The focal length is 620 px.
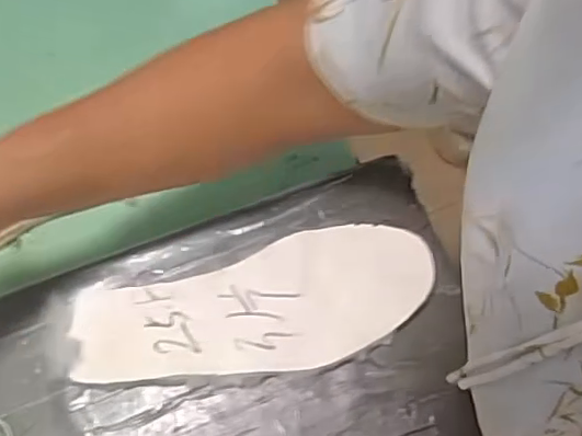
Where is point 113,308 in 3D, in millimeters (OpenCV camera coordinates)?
(-128, 65, 446)

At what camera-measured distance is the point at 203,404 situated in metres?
0.44

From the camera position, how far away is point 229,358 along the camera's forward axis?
43.1cm

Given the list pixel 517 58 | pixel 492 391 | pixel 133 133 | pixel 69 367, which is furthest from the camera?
pixel 69 367

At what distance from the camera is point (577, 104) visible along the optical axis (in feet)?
0.82

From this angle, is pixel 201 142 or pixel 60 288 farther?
pixel 60 288

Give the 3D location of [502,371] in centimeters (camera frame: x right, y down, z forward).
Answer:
(10.9, 8.0, 32.4)

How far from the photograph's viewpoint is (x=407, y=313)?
0.45 m

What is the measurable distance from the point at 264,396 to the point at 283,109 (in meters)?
0.20

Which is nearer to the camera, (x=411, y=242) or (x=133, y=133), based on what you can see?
(x=133, y=133)

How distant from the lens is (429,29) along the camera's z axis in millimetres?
288

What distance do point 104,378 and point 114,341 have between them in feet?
0.09

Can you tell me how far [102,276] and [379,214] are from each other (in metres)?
0.22

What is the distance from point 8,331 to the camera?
17.87 inches

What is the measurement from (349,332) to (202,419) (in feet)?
0.39

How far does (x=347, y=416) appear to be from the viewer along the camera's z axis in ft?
1.42

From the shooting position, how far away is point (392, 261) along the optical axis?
0.46 m

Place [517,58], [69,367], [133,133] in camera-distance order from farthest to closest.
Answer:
[69,367] > [133,133] > [517,58]

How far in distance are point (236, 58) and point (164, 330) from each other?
0.20 m

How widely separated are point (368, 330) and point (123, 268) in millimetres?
189

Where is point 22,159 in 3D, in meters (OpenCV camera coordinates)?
(-0.150, -0.033, 0.345)

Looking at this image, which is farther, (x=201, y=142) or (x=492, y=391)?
(x=201, y=142)

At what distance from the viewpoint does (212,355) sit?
432 millimetres
